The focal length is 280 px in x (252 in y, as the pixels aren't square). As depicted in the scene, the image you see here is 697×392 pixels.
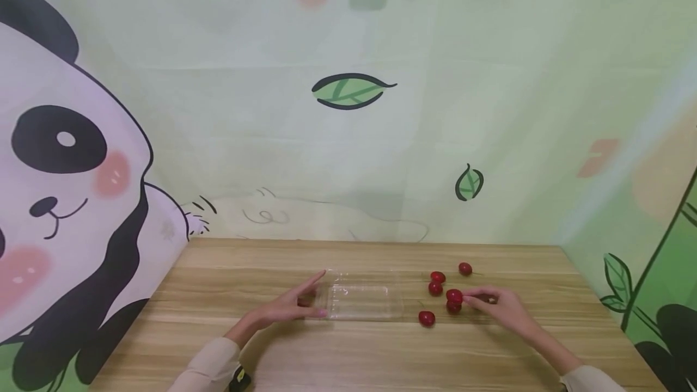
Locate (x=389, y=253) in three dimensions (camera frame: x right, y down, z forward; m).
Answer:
(0.097, 0.169, 0.749)

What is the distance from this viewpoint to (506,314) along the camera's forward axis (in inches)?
18.56

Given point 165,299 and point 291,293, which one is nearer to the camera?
point 291,293

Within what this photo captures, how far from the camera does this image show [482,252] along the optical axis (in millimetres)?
746

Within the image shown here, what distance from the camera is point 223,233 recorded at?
772mm

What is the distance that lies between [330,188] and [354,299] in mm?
284

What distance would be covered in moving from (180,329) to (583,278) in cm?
90.0

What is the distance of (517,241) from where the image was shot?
738mm

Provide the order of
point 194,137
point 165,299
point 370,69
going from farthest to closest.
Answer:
1. point 165,299
2. point 194,137
3. point 370,69

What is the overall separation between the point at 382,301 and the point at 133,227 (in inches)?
21.47

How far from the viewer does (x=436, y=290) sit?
636 mm

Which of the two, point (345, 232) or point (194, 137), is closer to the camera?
point (194, 137)

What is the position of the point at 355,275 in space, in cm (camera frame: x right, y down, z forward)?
(0.6, 20.1, 64.2)

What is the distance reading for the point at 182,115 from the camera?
20.34 inches

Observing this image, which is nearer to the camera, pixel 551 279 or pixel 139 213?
pixel 139 213

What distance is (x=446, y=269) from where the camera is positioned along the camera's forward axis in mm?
706

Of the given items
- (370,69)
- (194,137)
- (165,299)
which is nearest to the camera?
(370,69)

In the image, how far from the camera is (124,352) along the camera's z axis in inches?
21.31

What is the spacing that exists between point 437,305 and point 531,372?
19.4 cm

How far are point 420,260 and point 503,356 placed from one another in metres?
0.275

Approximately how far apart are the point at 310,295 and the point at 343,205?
0.769 ft

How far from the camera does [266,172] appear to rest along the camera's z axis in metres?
0.603

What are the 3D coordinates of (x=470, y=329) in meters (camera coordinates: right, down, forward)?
(0.238, 0.300, 0.571)
